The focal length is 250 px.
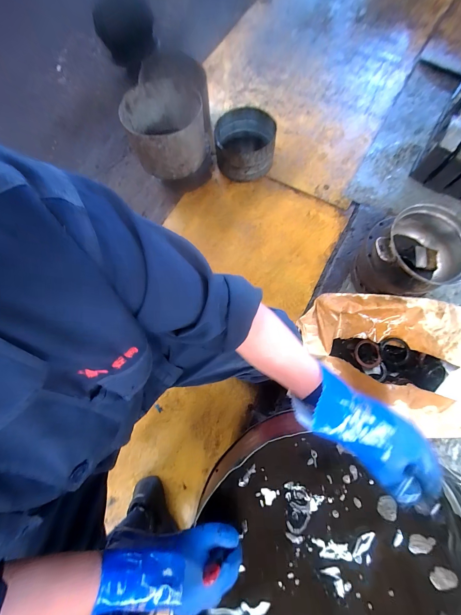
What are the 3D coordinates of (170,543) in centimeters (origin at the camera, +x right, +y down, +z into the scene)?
(-9.2, 36.2, 38.8)

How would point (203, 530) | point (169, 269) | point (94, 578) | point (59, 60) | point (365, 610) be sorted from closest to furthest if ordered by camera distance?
1. point (169, 269)
2. point (94, 578)
3. point (203, 530)
4. point (365, 610)
5. point (59, 60)

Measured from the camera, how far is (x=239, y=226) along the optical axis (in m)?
1.01

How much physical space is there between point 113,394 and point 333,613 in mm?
569

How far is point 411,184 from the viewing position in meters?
1.00

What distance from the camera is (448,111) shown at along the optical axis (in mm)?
1054

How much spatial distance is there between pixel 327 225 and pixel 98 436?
99.9cm

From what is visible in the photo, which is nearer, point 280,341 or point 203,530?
point 280,341

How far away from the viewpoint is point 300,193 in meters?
1.03

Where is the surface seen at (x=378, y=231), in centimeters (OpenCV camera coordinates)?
(47.1, -24.3, 78.5)

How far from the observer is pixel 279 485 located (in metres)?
0.51

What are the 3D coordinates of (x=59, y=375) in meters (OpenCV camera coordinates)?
(-0.155, 0.061, 0.227)

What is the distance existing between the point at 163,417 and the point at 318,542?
53.5cm

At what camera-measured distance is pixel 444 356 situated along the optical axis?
73.6 cm

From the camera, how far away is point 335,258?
0.92 m

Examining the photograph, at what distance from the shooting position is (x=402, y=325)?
0.78 metres

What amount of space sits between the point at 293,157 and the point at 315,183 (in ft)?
0.51

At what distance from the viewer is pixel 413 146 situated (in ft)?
3.44

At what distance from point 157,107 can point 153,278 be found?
3.530 feet

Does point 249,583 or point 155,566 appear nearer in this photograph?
point 155,566

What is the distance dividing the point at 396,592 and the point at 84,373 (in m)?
0.67

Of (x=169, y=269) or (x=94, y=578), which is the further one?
(x=94, y=578)

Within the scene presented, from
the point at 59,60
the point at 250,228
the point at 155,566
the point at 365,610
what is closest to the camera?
the point at 155,566
